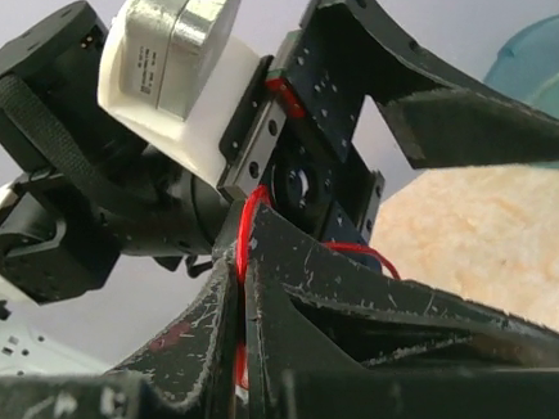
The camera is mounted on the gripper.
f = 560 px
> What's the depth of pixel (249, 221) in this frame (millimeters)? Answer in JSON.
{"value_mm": 161}
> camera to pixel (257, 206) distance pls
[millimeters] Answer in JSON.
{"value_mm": 165}
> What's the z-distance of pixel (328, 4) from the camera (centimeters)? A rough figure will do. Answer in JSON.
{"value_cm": 22}
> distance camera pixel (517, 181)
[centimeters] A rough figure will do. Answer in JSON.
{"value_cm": 72}
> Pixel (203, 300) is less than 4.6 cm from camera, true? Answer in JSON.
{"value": false}
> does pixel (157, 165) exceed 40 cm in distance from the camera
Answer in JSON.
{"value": false}
